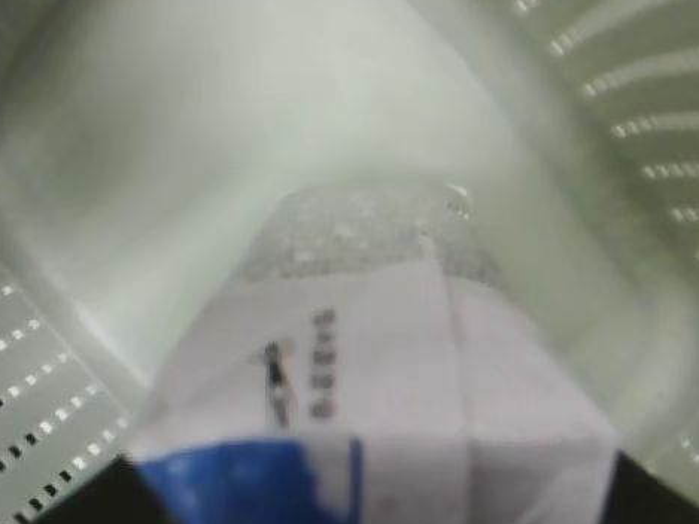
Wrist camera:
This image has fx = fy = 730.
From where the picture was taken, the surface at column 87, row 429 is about 22.8 cm away.
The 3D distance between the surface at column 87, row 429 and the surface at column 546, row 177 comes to 15.6 cm.
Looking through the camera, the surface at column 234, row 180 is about 21.8 cm away.
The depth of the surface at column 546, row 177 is 20.6 cm.
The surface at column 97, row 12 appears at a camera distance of 21.2 cm.
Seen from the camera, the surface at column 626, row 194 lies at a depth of 20.1 cm.
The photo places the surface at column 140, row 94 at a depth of 21.6 cm.
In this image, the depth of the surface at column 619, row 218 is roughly 20.4 cm.
